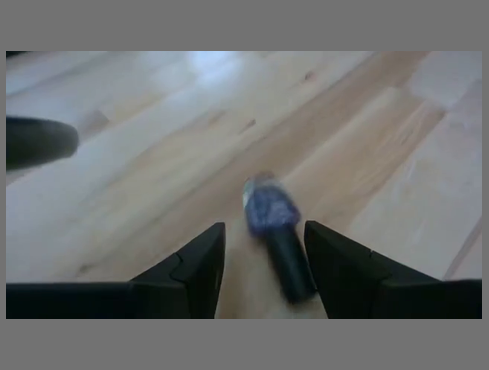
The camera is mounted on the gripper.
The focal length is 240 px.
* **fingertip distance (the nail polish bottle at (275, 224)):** 0.016 metres
